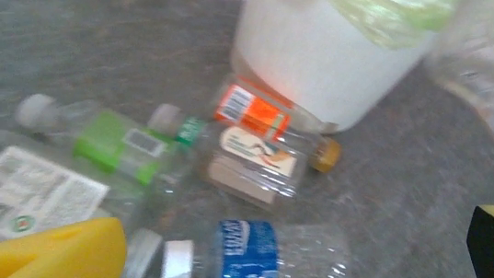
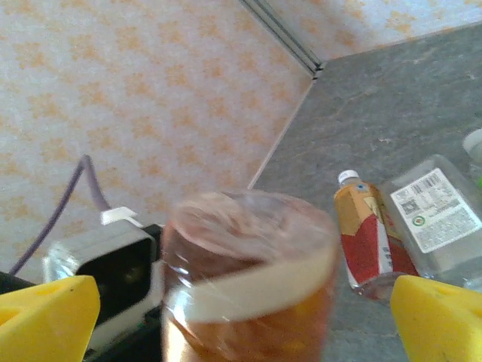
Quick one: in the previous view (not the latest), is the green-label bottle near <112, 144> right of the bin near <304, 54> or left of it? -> left
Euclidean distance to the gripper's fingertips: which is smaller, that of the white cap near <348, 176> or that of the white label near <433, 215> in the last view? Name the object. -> white label
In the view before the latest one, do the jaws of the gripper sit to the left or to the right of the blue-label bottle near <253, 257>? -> right
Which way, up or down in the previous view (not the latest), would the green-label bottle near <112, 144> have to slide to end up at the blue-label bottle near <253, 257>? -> down
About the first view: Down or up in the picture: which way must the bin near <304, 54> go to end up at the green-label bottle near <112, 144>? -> down
